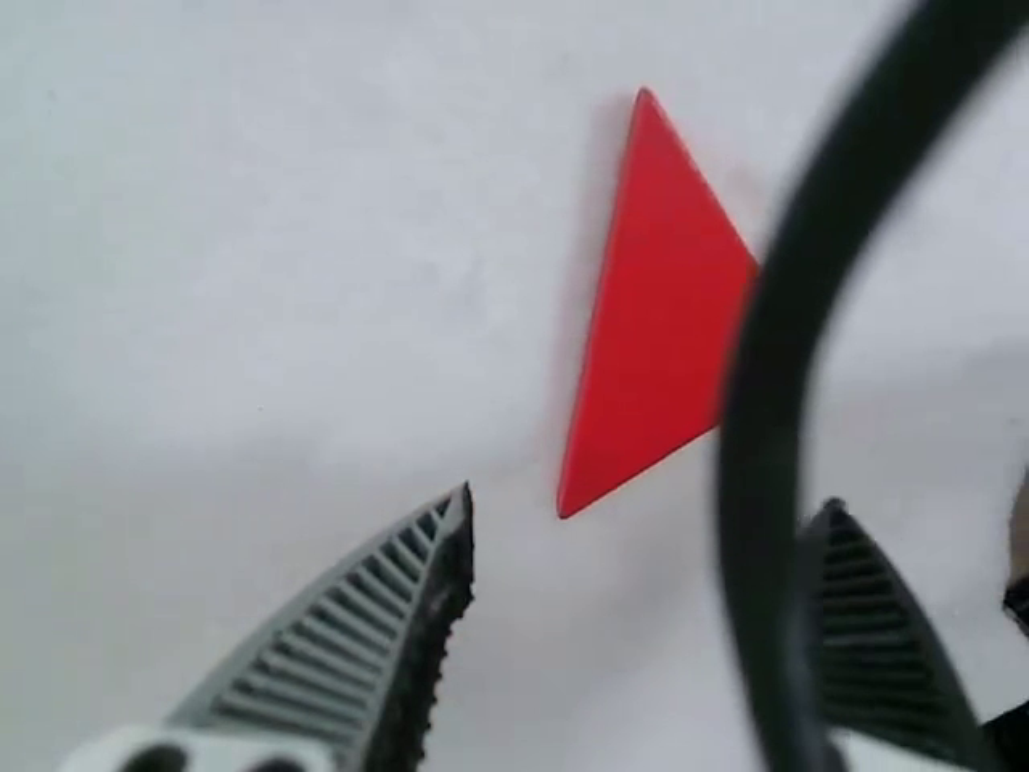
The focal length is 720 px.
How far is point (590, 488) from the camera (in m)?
0.172
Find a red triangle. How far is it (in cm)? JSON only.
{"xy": [680, 272], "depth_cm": 15.1}
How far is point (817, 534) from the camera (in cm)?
10.7
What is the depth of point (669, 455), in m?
0.172
